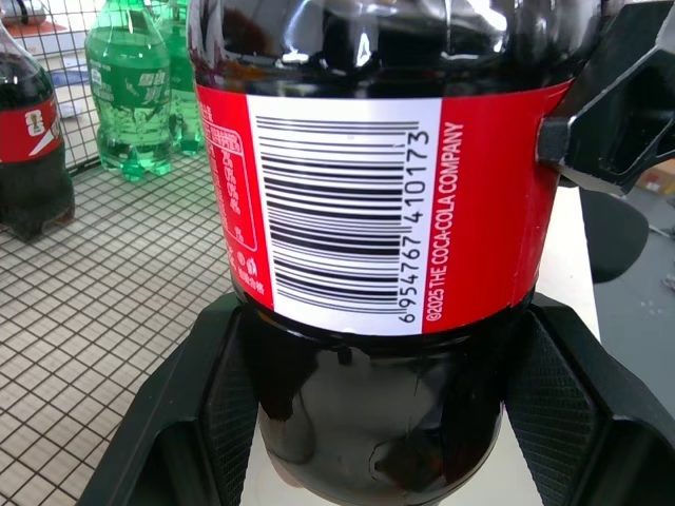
Q1. depth of pixel [523, 325]
(a) 7.8 centimeters
(b) 2.0 centimeters
(c) 15.2 centimeters
(d) 4.0 centimeters
A1. a

Q2. Guess how far pixel [224, 386] is from the lens.
(a) 11.9 centimeters
(b) 6.7 centimeters
A2. b

Q3. What's the camera's distance to pixel [74, 253]?
(a) 28.9 centimeters
(b) 13.8 centimeters
A3. a

Q4. If you measured straight from pixel [523, 325] to pixel [74, 253] with a ruler, what would you get?
(a) 19.9 centimeters
(b) 30.4 centimeters
A4. b

